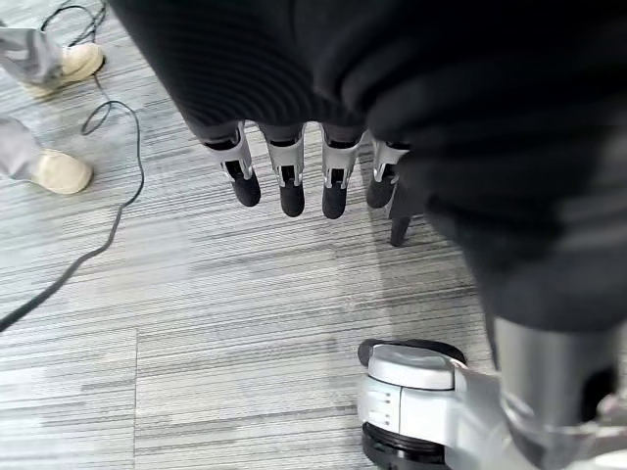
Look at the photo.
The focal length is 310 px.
Compared with the point at (545, 383), is the point at (209, 371) closer to the camera?
Answer:
No.
Quick one: the point at (114, 116) nearer the lens than the point at (469, 382)?
Answer:
No.
What distance is the point at (402, 428) from the camera at? Use cm.
Answer:
23.1 cm.
